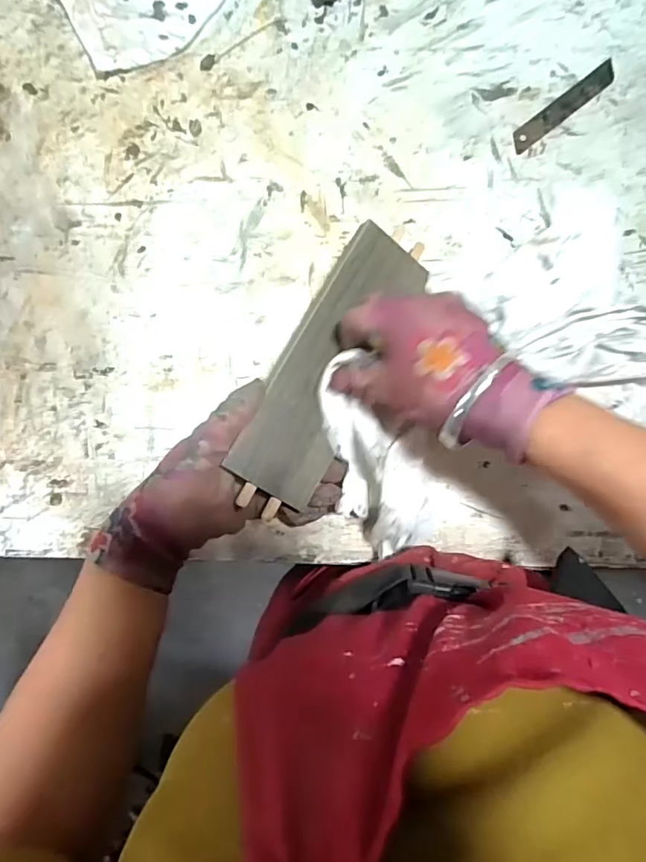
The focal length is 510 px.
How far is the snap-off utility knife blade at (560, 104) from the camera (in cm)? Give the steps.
Endpoints: (514, 145), (613, 68)
True size ≈ 10.0 cm
Apparent size = √((613 − 514)² + (145 − 68)²) = 125 px
Depth = focal length × true size / apparent size = 510 × 10.0 / 125 = 40.8 cm
